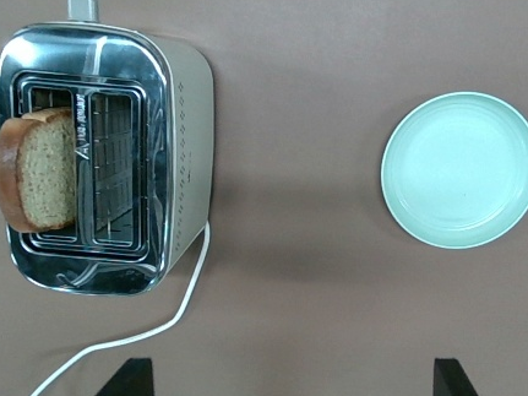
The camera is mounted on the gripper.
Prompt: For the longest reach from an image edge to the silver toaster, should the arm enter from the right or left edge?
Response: Right.

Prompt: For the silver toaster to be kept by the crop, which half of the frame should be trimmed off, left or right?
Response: Right.

